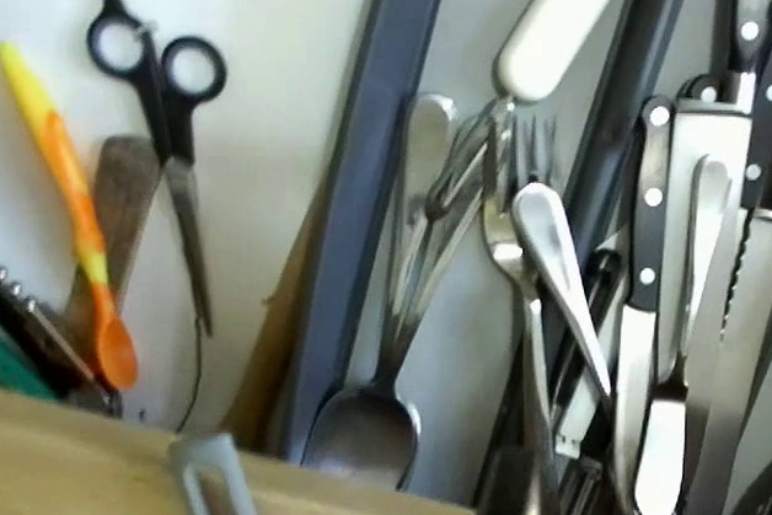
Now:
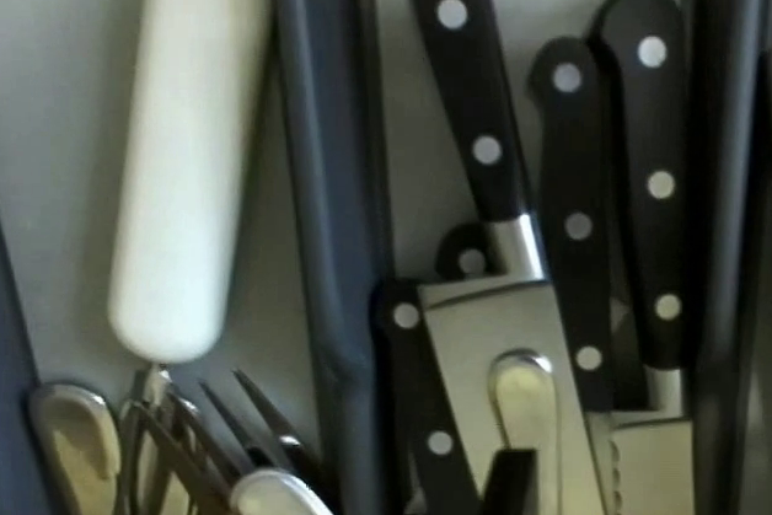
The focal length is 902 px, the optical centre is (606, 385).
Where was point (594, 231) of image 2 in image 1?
out of view
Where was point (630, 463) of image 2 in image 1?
[753, 245]
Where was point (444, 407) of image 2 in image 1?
[665, 175]
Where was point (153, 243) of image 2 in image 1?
[549, 22]
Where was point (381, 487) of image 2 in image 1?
[601, 220]
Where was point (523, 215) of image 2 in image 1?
[752, 74]
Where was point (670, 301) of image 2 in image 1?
out of view
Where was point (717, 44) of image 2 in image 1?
out of view
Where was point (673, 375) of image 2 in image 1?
out of view
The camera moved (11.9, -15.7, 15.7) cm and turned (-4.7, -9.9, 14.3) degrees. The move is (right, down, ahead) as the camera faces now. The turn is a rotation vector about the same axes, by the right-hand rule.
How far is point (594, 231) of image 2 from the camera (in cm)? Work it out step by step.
Same point in image 1: out of view, so can't triangulate
Estimated depth ≈ 24.8 cm
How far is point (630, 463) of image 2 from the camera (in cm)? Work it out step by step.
Same point in image 1: (753, 245)
Lens distortion: small
Without the rotation = (753, 245) rotated by (4.7, 9.9, -14.3) degrees = (870, 107)
Shift in y = 107 - 463 = -356 px
Pixels from centre = 107 - 385 = -278 px
Depth = (focal length × move down - pixels from centre × move ahead) / shift = (902 × (-15.7) - (-278) × 15.7) / (-356) = (-14161.4 - (-4364.6)) / (-356) = -9796.8 / (-356) = 27.5 cm
